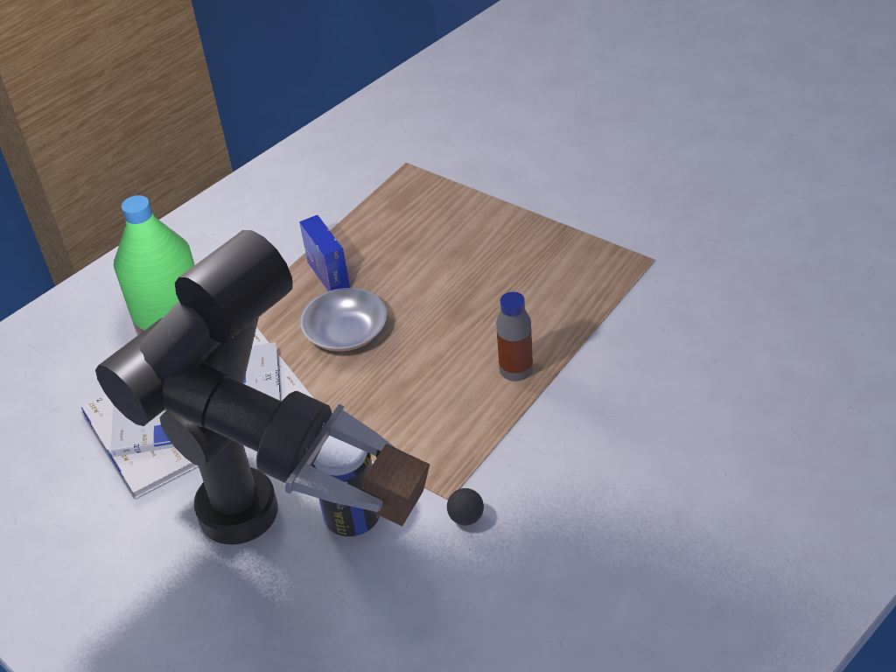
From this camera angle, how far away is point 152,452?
63.08 inches

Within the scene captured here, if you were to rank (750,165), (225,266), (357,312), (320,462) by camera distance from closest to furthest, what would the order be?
(225,266), (320,462), (357,312), (750,165)

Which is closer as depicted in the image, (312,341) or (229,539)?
(229,539)

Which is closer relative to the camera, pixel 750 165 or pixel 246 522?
pixel 246 522

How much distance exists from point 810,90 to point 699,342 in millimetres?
590

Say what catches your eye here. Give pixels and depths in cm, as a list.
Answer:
- box [324, 254]: 174.0 cm
- ball [465, 507]: 147.8 cm

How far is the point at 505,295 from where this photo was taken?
1.592 metres

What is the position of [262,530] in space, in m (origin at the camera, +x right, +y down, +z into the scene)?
(-0.216, 0.226, 1.511)

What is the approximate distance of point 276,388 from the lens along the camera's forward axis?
1647 millimetres

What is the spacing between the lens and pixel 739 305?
5.658 feet

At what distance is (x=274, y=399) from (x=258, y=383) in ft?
1.444

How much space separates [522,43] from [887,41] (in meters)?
0.596

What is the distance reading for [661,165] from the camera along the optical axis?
1.944 meters

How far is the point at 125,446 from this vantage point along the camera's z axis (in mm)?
1597

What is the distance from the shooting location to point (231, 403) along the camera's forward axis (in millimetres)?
1207

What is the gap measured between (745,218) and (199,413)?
3.086ft

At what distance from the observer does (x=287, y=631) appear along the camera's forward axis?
1425 mm

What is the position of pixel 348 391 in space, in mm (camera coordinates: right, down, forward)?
(-127, 71, 1666)
